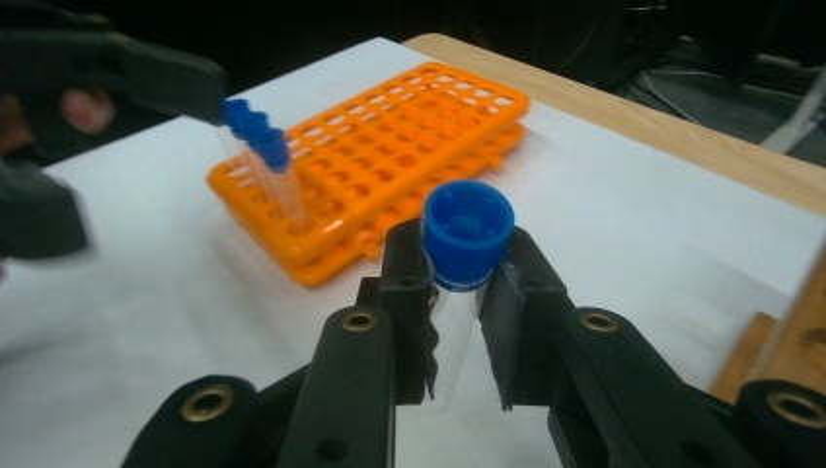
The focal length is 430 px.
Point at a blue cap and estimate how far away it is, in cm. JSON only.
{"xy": [468, 211], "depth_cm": 8.8}
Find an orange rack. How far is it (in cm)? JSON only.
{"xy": [429, 129], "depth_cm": 32.9}
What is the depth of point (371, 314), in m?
0.072
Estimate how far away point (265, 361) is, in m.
0.254
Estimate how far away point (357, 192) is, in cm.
29.1
